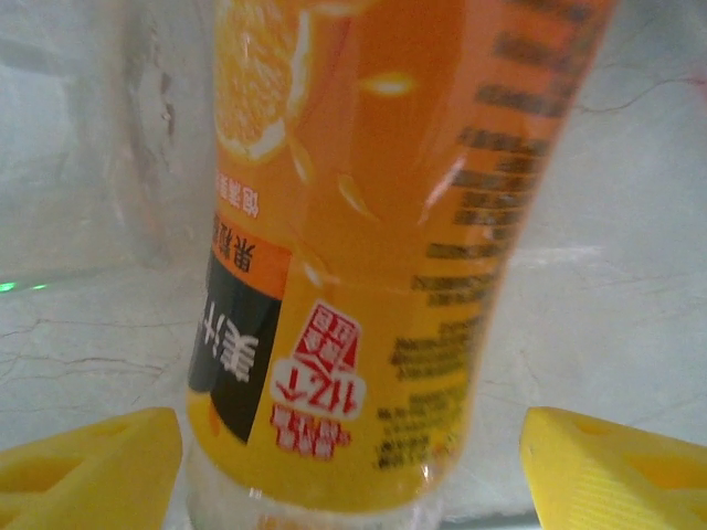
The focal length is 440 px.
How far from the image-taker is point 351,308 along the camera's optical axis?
2.48 inches

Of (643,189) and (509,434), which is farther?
(509,434)

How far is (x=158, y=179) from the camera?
0.110m

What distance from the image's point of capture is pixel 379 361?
0.215 feet

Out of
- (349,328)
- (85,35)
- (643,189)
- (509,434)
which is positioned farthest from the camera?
(509,434)

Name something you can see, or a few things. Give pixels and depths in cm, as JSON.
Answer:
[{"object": "orange bottle", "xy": [363, 276], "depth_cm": 6.2}]

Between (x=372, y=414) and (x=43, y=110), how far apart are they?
10.3cm

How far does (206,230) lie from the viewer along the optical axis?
11.6cm

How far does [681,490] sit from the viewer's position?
60 mm

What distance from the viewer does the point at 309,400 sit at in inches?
2.63

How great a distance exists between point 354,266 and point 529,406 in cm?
11.3

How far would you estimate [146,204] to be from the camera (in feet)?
0.368

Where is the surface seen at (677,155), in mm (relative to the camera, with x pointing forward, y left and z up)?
(113, -87, 29)

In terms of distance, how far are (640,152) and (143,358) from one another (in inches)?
5.95

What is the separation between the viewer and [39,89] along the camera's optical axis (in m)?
0.100

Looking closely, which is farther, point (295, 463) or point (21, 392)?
point (21, 392)

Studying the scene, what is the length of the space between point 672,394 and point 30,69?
8.26 inches

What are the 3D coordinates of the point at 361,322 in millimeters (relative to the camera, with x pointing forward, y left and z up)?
(64, -2, -8)
